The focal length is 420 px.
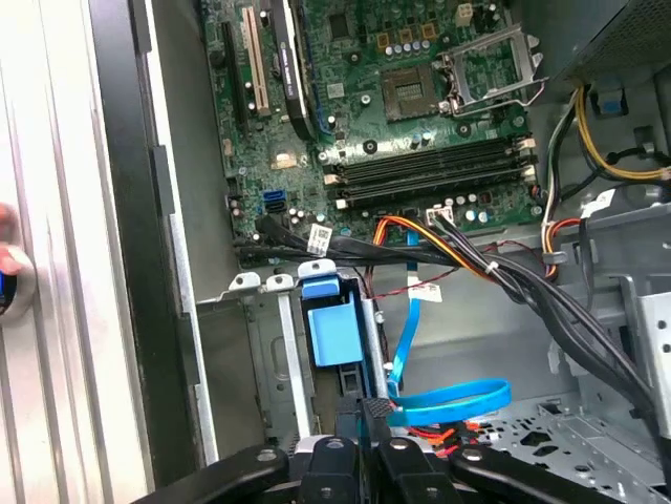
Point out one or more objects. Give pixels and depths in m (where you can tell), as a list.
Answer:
- motherboard (398, 117): 0.331 m
- blue data cable (451, 403)
- disk (336, 336): 0.189 m

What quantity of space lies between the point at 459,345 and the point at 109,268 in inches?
12.14

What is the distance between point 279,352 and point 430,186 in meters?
0.179

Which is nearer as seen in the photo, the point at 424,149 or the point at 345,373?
the point at 345,373

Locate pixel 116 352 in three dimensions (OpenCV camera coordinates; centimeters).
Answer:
(-18.9, 8.3, 36.1)

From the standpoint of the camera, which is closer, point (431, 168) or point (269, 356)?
point (431, 168)

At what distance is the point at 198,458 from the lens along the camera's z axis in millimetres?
177

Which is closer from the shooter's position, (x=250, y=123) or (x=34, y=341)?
(x=250, y=123)

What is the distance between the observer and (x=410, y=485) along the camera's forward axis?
0.293 feet

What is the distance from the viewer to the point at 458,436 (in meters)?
0.194

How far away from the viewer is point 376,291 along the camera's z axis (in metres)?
0.341

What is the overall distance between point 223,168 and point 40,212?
18.2 cm

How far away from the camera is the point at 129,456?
356 mm

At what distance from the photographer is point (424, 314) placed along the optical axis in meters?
0.343

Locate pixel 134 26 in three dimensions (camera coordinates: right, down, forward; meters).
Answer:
(-0.090, -0.104, 0.187)

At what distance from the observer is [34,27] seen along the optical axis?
15.03 inches

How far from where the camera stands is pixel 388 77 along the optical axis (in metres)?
0.334

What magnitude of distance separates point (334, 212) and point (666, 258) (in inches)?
8.29
